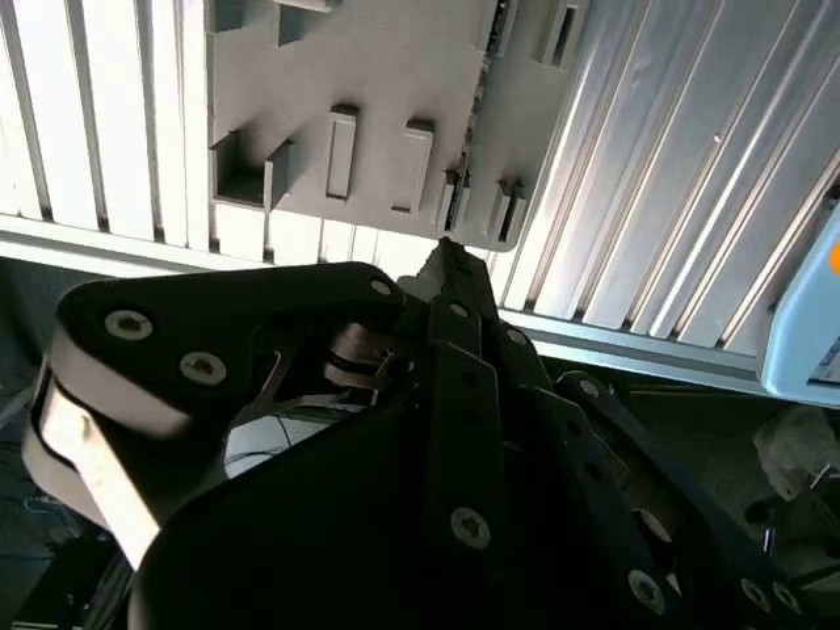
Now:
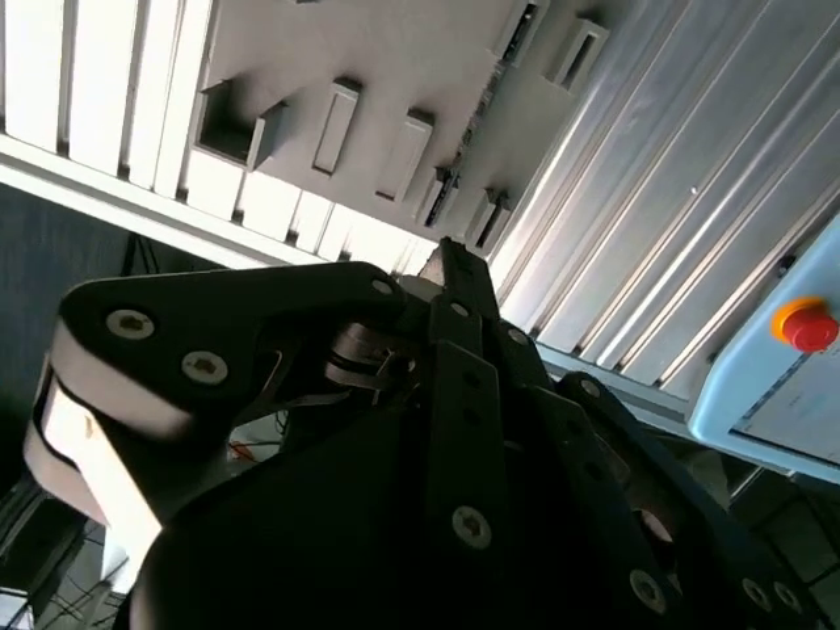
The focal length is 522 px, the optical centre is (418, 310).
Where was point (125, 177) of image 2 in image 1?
[161, 240]
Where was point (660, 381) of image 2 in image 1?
[722, 341]
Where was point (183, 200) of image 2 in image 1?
[216, 250]
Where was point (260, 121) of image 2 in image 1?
[268, 163]
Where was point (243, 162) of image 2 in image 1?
[261, 204]
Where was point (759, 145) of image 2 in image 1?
[779, 75]
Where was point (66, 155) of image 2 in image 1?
[107, 230]
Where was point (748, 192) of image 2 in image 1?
[778, 127]
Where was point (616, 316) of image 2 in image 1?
[661, 282]
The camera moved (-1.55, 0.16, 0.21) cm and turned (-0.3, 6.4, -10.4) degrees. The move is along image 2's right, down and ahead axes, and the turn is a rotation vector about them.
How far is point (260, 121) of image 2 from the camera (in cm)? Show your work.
Same point in image 1: (268, 163)
Lens distortion: small
Without the rotation = (268, 163) rotated by (0.3, -6.4, 10.4) degrees = (234, 124)
Parallax in x = 234 - 260 = -26 px
Pixels from centre = 234 - 418 = -184 px
Depth = (focal length * move right - pixels from centre * move ahead) / parallax = (522 * (-1.55) - (-184) * 0.21) / (-26) = (-809.1 - (-38.64)) / (-26) = -770.46 / (-26) = 29.6 cm
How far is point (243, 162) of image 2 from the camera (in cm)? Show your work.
Same point in image 1: (261, 204)
Lens distortion: small
Without the rotation = (261, 204) rotated by (0.3, -6.4, 10.4) degrees = (218, 164)
Parallax in x = 218 - 243 = -25 px
Pixels from centre = 218 - 418 = -200 px
Depth = (focal length * move right - pixels from centre * move ahead) / parallax = (522 * (-1.55) - (-200) * 0.21) / (-25) = (-809.1 - (-42)) / (-25) = -767.1 / (-25) = 30.7 cm
